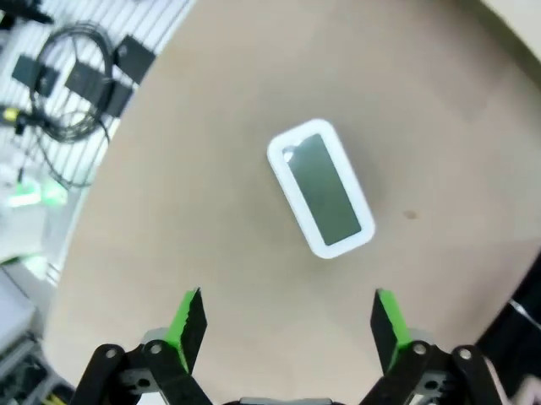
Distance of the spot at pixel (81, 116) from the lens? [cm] 47.1 centimetres
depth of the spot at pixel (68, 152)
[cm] 49.3 centimetres
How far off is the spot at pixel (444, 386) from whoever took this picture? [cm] 7.9 centimetres
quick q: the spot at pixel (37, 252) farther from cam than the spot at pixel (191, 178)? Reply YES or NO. YES
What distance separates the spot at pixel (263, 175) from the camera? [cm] 34.1 centimetres
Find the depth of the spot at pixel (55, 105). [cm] 47.2 centimetres
